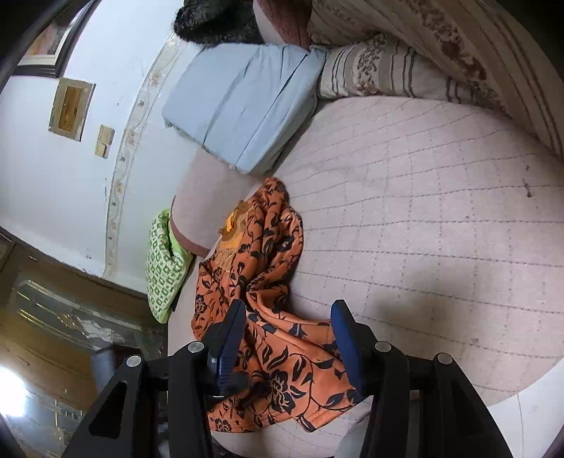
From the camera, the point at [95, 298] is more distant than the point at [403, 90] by 1000 mm.
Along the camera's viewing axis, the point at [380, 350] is 71 mm out.
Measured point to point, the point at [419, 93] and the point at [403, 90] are 32 mm apart.
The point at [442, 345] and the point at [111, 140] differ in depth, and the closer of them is the point at [442, 345].
